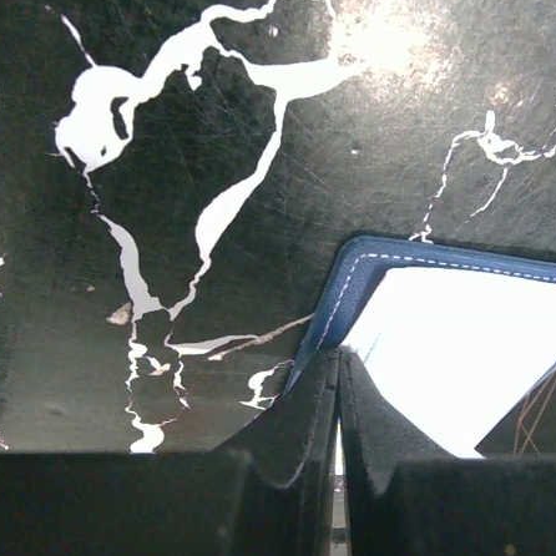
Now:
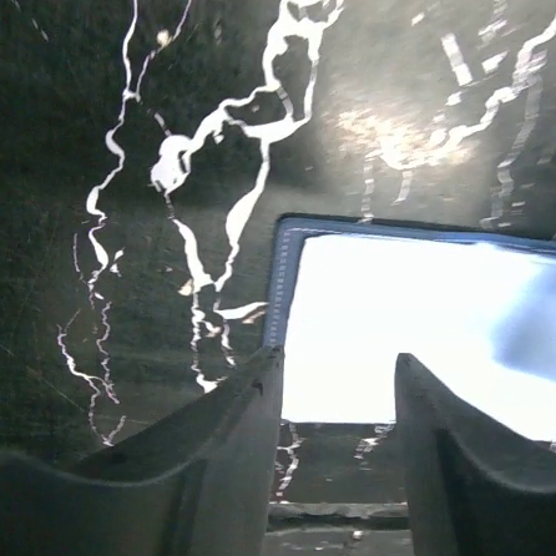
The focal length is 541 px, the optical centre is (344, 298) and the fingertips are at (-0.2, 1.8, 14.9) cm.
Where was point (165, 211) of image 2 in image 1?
[83, 200]
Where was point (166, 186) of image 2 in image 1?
[86, 158]
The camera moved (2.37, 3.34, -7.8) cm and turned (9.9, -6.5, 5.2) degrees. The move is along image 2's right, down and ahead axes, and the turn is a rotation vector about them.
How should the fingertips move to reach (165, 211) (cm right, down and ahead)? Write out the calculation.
Match in image 1: (83, 200)
Lens distortion: small
Without the rotation = (83, 200) rotated by (-9.9, 6.5, -5.2) degrees = (155, 317)
Parallax in y = 317 − 211 = 106 px
Pixels from centre = 317 − 298 = 19 px
Depth = (focal length × move down − pixels from centre × move ahead) ÷ parallax = (541 × 3.34 − 19 × (-7.8)) ÷ 106 = (1806.94 − (-148.2)) ÷ 106 = 1955.14 ÷ 106 = 18.4 cm
Right of the camera = (x − centre x) × depth ÷ focal length = (165 − 344) × 18.4 ÷ 541 = -6.1 cm
Down from the camera = (y − centre y) × depth ÷ focal length = (211 − 298) × 18.4 ÷ 541 = -3.0 cm
Offset = (right, down, depth) − fingertips = (-6.1, -3.0, 18.4) − (-0.2, 1.8, 14.9) = (-5.9, -4.8, 3.5) cm
Between the fingers? no
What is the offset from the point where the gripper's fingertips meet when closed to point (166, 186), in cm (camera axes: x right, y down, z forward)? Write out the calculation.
Match in image 1: (86, 158)
Lens distortion: small
Without the rotation = (86, 158) rotated by (-9.9, 6.5, -5.2) degrees = (156, 278)
Parallax in y = 278 − 186 = 92 px
Pixels from centre = 278 − 298 = -20 px
Depth = (focal length × move down − pixels from centre × move ahead) ÷ parallax = (541 × 3.34 − (-20) × (-7.8)) ÷ 92 = (1806.94 − 156) ÷ 92 = 1650.94 ÷ 92 = 17.9 cm
Right of the camera = (x − centre x) × depth ÷ focal length = (166 − 344) × 17.9 ÷ 541 = -5.9 cm
Down from the camera = (y − centre y) × depth ÷ focal length = (186 − 298) × 17.9 ÷ 541 = -3.7 cm
Offset = (right, down, depth) − fingertips = (-5.9, -3.7, 17.9) − (-0.2, 1.8, 14.9) = (-5.7, -5.5, 3.0) cm
Between the fingers? no
